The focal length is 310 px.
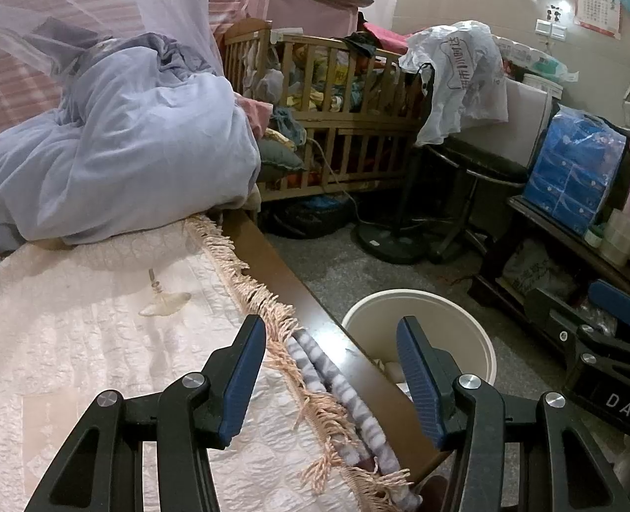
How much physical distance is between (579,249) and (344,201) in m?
0.942

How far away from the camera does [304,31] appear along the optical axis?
3.370 feet

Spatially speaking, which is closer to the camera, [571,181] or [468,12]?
[571,181]

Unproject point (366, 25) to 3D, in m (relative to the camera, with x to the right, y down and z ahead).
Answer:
(0.264, -1.248, 1.289)

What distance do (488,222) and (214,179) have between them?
131.9 cm

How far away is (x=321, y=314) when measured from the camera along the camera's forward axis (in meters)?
0.368

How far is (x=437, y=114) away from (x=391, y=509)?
41.55 inches

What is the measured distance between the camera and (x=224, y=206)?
0.494 metres

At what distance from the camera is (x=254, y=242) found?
0.475 meters

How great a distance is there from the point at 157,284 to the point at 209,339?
0.125 meters

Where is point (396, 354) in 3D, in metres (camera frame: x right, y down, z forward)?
(0.173, 0.213, 0.618)

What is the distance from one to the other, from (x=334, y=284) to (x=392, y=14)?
6.185 feet

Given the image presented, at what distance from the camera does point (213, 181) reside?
0.419m

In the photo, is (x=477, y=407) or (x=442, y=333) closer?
(x=477, y=407)

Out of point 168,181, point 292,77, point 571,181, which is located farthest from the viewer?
point 292,77

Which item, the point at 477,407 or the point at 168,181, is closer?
the point at 477,407

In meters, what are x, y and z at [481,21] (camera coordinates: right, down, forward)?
(0.907, -1.306, 1.124)

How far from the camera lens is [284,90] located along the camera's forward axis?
2.986 feet

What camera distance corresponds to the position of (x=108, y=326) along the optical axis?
311 millimetres

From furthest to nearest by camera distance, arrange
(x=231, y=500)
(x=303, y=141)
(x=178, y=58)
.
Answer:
(x=303, y=141)
(x=178, y=58)
(x=231, y=500)

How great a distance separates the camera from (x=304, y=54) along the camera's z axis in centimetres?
87.0

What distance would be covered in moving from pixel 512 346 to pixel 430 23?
184.9 cm

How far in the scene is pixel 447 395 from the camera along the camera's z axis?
75mm
